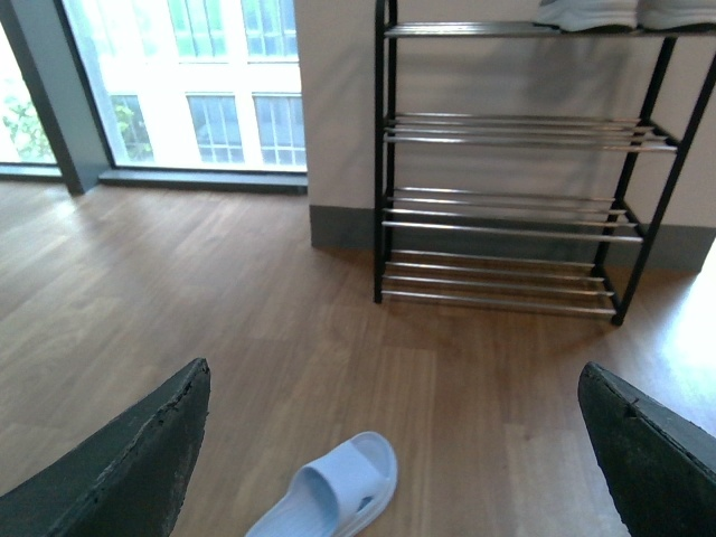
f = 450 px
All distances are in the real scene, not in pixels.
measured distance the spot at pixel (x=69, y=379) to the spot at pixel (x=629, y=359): 103 centimetres.
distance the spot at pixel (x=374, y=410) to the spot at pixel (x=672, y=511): 68 centimetres.
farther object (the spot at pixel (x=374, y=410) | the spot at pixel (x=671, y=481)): The spot at pixel (x=374, y=410).
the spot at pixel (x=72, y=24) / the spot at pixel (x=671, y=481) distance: 194 centimetres.
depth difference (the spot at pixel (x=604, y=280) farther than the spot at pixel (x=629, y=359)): 18 centimetres.
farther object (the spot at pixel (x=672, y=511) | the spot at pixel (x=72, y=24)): The spot at pixel (x=72, y=24).
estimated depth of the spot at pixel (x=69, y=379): 82 centimetres.
